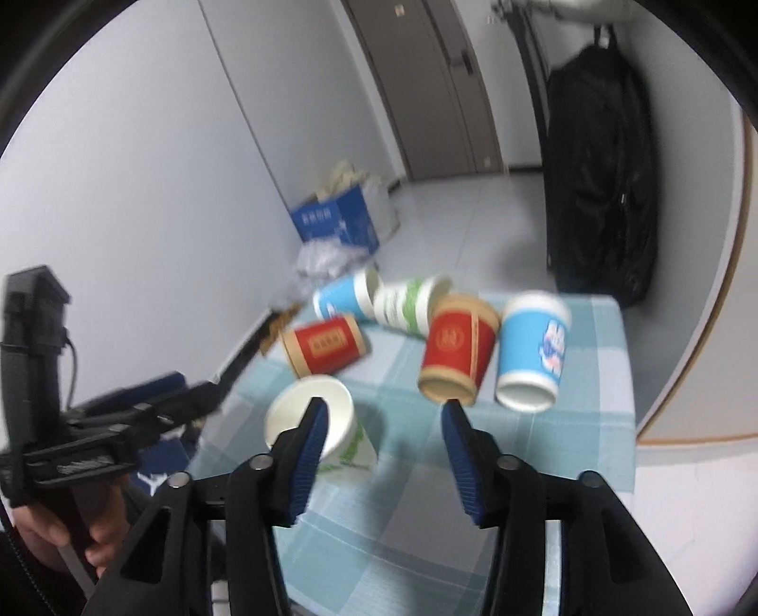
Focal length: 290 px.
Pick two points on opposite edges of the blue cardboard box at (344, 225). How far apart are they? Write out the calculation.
True size ≈ 36.8 cm
Opposite edges: (302, 240), (370, 217)
Size in the image = √((370 - 302)² + (240 - 217)²) = 72 px
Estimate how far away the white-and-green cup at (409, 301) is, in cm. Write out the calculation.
True size ≈ 6.3 cm
Opposite edges: (401, 330), (417, 278)
Size in the image = √((417 - 401)² + (330 - 278)²) = 54 px
Depth = focal length × true size / size in the image = 290 × 6.3 / 54 = 33.8 cm
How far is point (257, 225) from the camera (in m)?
1.195
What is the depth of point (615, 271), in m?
0.332
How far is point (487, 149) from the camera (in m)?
2.002
